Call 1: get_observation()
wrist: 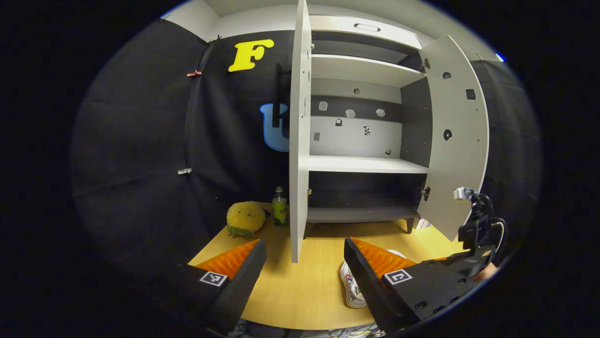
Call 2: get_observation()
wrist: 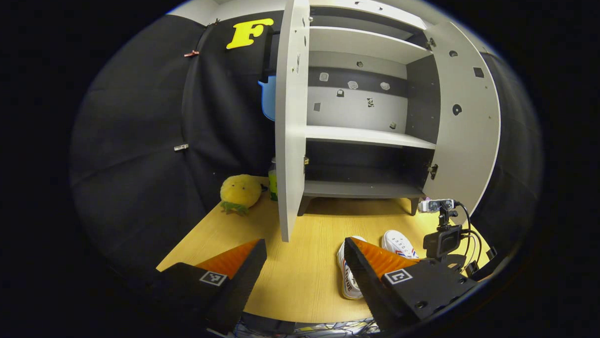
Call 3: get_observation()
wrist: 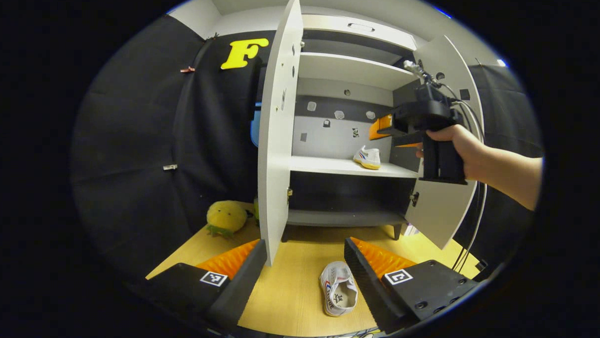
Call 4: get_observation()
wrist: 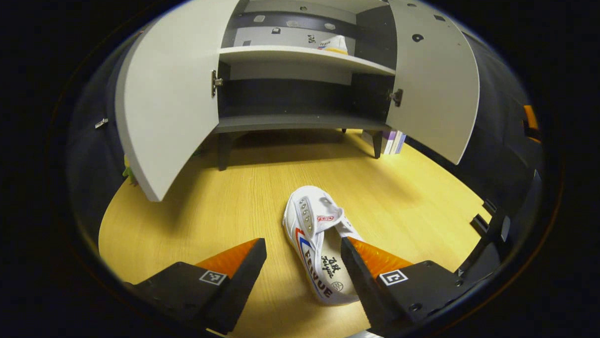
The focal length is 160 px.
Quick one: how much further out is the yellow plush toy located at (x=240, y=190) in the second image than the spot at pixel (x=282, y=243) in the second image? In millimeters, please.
143 mm.
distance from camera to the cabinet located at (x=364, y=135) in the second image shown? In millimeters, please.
454 mm.
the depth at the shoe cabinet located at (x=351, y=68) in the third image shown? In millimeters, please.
487 mm.
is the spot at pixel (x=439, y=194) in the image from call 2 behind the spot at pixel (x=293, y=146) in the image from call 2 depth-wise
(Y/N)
Y.
